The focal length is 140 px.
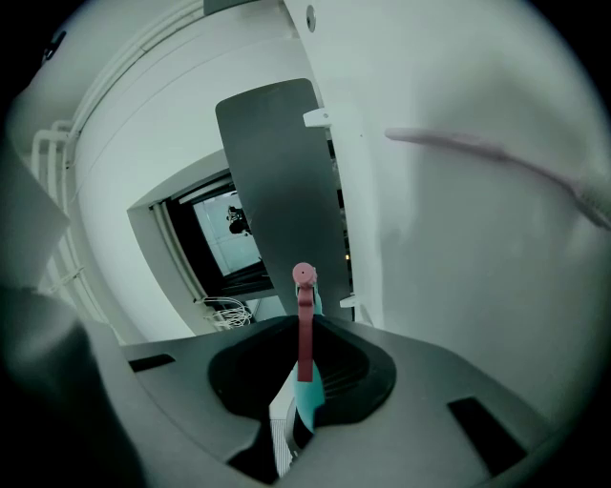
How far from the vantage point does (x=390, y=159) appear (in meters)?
0.14

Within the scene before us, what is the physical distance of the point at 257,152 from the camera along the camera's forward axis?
0.926 ft

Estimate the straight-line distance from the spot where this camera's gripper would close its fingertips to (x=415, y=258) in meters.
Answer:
0.14

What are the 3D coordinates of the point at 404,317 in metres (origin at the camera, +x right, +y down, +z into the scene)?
(0.151, 0.111, 0.189)

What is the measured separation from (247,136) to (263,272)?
3.104ft

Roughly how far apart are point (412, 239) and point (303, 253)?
281 mm

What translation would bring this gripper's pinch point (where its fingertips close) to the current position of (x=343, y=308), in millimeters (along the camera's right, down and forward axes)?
(137, 172, 394)

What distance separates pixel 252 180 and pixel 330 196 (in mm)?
190

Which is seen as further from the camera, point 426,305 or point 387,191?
point 387,191

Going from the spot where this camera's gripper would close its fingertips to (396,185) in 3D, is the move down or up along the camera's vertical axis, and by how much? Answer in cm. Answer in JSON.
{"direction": "up", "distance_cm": 12.6}

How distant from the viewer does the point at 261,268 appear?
1.13m

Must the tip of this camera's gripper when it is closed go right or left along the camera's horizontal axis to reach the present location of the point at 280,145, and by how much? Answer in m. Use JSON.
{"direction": "left", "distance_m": 0.055}

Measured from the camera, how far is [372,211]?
0.23m

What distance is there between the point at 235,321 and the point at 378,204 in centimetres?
109.6

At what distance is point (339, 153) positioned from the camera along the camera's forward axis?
0.29 meters

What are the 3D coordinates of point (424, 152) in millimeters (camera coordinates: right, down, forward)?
(100, -82, 91)

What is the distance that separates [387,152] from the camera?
0.14 meters

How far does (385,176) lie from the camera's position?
16.2cm

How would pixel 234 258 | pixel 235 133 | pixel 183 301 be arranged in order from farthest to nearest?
pixel 234 258, pixel 183 301, pixel 235 133

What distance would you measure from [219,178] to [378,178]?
825mm

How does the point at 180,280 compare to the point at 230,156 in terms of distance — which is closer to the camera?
the point at 230,156

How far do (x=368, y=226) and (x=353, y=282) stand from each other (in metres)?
0.27

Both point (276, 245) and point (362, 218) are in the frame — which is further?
point (276, 245)

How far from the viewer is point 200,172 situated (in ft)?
1.79

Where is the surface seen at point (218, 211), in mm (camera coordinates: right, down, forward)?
(-2085, -841, 2998)

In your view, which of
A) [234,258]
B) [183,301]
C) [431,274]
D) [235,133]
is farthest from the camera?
[234,258]

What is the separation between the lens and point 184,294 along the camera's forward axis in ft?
2.48
